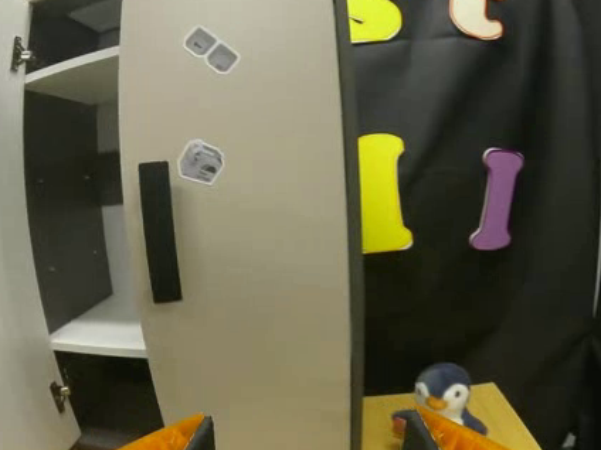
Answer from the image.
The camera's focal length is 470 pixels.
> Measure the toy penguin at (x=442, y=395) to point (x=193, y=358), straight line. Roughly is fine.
About 438 millimetres apart.
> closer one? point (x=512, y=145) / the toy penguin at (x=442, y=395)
The toy penguin at (x=442, y=395), it seems.
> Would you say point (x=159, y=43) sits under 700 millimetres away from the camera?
yes
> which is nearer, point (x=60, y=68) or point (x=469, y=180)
Point (x=60, y=68) is closer.
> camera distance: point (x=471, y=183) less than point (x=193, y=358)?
no
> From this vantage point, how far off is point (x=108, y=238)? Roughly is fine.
Roughly 832 millimetres from the viewpoint.
